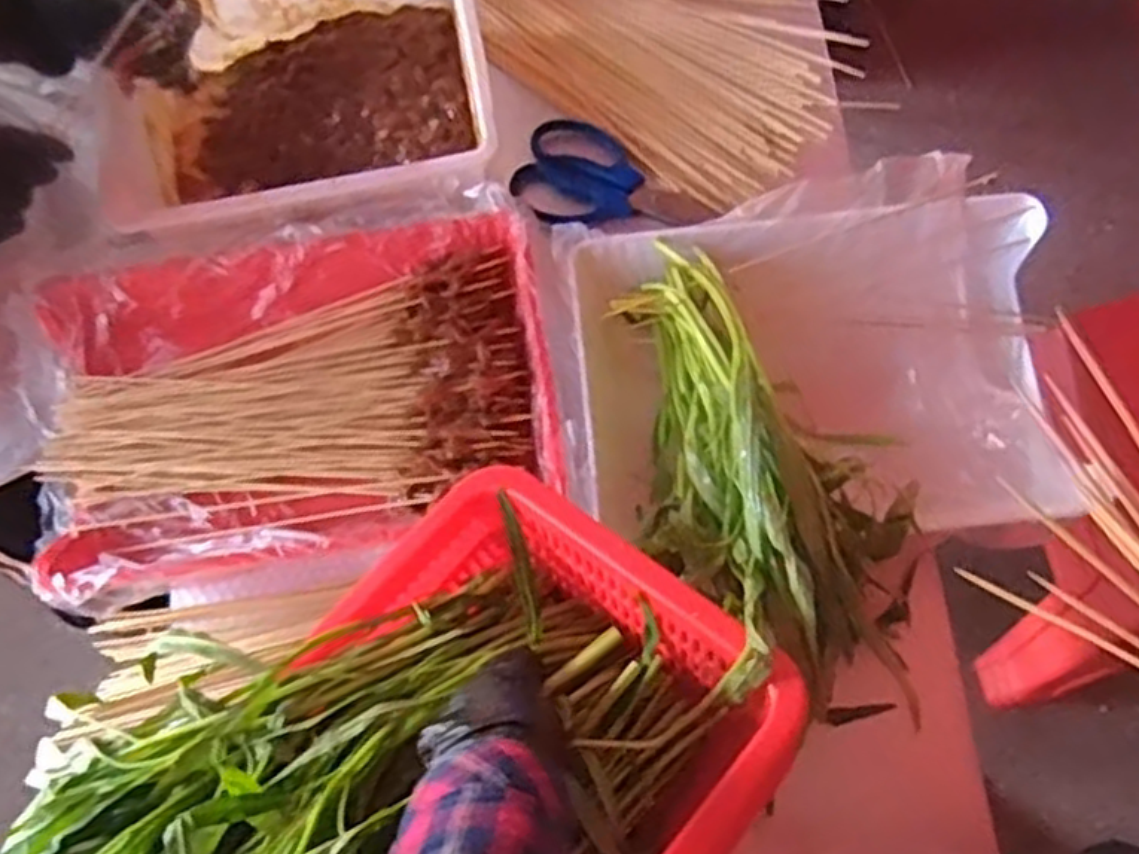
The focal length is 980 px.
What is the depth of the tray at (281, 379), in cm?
78.1
